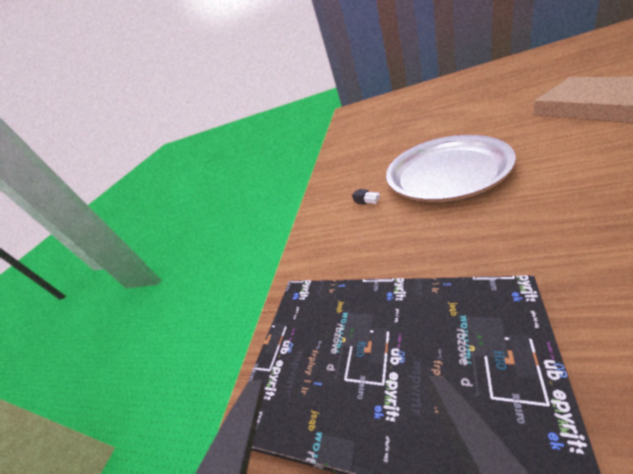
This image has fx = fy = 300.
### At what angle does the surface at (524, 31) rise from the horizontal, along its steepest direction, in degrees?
90 degrees

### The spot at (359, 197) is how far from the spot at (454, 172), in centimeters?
11.1 cm

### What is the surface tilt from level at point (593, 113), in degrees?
90 degrees

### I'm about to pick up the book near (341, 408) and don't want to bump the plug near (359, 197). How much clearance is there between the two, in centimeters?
12.2 cm

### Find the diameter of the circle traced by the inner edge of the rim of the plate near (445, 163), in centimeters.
12.4 cm

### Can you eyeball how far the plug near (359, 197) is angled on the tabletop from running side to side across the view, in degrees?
38 degrees

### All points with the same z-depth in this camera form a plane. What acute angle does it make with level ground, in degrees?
54 degrees

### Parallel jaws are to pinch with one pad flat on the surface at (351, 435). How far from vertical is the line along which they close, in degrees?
0 degrees

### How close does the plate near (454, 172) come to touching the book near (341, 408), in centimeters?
10.1 cm

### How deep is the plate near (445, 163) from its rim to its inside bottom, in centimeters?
1.2 cm

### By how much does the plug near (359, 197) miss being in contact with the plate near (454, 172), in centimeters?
1.5 cm

